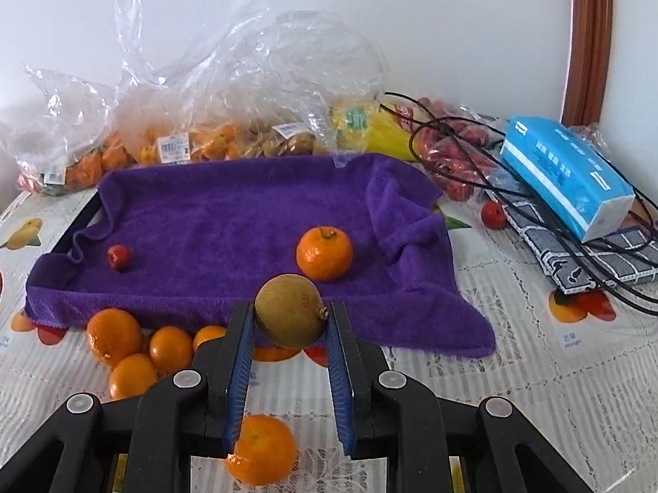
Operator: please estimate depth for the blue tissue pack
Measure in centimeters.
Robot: 27.4 cm
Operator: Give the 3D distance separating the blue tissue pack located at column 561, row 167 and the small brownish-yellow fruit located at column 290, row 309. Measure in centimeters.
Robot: 32.8 cm
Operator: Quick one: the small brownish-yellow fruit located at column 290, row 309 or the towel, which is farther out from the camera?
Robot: The towel
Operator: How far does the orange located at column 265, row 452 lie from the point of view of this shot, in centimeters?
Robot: 15.3 cm
